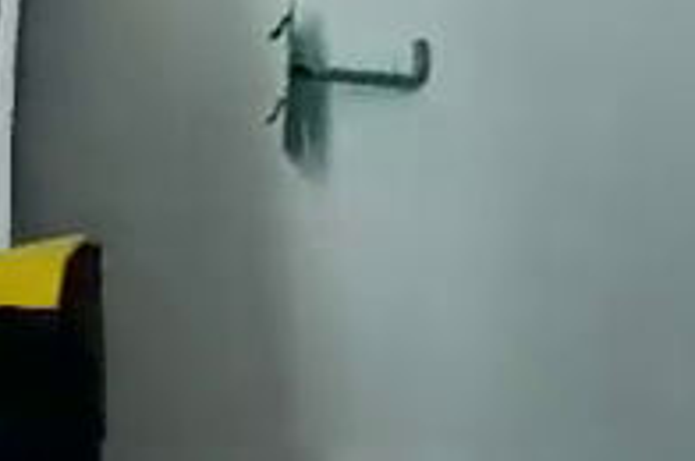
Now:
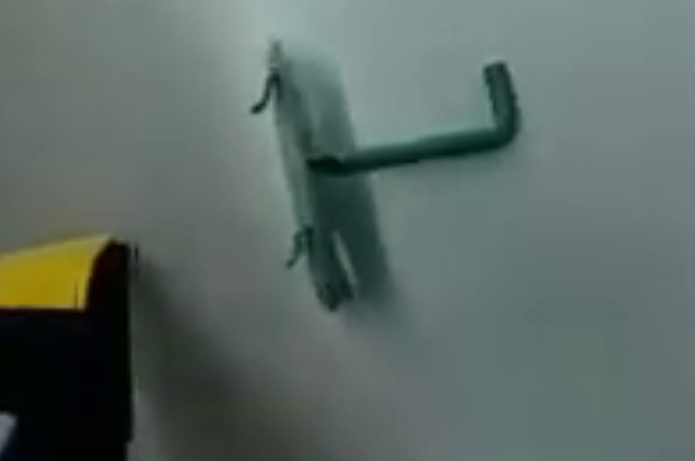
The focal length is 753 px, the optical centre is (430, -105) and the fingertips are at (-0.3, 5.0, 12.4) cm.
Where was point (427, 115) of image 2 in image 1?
[374, 58]
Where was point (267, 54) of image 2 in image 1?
[287, 5]
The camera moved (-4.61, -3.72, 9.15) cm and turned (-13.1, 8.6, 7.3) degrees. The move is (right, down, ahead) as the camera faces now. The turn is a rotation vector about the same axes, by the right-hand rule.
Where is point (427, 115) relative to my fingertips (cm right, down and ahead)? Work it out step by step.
Match in image 1: (374, 58)
Lens distortion: small
Without the rotation = (374, 58) rotated by (13.1, -8.6, -7.3) degrees = (271, -102)
Disparity in y = -102 - 115 = -217 px
Pixels from centre = -102 - (-105) = 3 px
Depth = (focal length × move down - pixels from centre × move ahead) / disparity = (753 × (-3.72) - 3 × 9.15) / (-217) = (-2801.16 - 27.45) / (-217) = -2828.61 / (-217) = 13.0 cm
Right of the camera = (x - centre x) × depth / focal length = (427 - 430) × 13.0 / 753 = -0.1 cm
Down from the camera = (y - centre y) × depth / focal length = (115 - (-105)) × 13.0 / 753 = 3.8 cm
From the fingertips = (right, down, depth) - fingertips = (-0.1, 3.8, 13.0) - (-0.3, 5.0, 12.4) = (0.2, -1.2, 0.6) cm
Between the fingers? maybe
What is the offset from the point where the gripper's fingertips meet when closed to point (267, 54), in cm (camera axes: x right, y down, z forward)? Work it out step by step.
Match in image 1: (287, 5)
Lens distortion: small
Without the rotation = (287, 5) rotated by (13.1, -8.6, -7.3) degrees = (172, -142)
Disparity in y = -142 - 54 = -196 px
Pixels from centre = -142 - (-105) = -37 px
Depth = (focal length × move down - pixels from centre × move ahead) / disparity = (753 × (-3.72) - (-37) × 9.15) / (-196) = (-2801.16 - (-338.55)) / (-196) = -2462.61 / (-196) = 12.6 cm
Right of the camera ≈ -2.8 cm
Down from the camera ≈ 2.8 cm
From the fingertips = (right, down, depth) - fingertips = (-2.8, 2.8, 12.6) - (-0.3, 5.0, 12.4) = (-2.5, -2.2, 0.2) cm
Between the fingers? no
